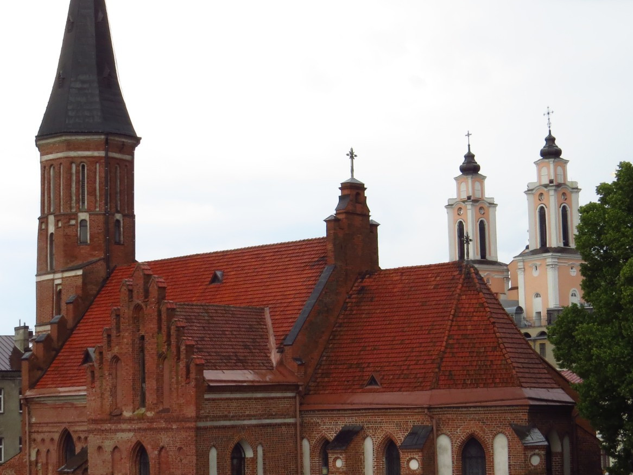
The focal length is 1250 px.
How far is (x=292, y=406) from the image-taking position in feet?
135

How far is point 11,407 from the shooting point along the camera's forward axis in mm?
63925

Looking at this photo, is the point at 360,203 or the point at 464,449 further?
the point at 360,203

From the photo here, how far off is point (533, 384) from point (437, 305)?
4.51 m

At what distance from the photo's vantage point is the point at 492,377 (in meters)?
37.9

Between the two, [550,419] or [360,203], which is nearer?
[550,419]

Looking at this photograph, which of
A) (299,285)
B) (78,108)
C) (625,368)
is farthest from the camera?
(78,108)

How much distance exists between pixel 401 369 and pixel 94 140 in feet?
66.5

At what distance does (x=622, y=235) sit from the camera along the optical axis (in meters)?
37.8

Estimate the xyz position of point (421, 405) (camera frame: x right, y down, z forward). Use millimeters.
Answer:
(3174, 5071, 37996)

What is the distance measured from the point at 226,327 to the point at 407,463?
8306 mm

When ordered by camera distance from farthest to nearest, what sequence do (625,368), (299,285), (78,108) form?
(78,108) → (299,285) → (625,368)

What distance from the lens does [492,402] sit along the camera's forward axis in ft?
122

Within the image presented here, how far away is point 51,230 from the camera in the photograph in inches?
2129

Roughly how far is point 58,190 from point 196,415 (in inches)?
724

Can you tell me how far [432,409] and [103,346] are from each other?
11.8 m

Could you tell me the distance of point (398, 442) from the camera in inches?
1518

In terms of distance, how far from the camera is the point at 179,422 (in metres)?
39.4

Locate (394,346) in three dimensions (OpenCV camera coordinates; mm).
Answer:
(2540, 3518, 40685)

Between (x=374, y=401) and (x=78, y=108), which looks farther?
(x=78, y=108)

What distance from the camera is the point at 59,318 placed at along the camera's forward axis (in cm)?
5107

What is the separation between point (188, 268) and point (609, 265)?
58.9ft

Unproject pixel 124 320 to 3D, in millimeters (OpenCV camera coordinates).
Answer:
(-6444, 2763, 41898)
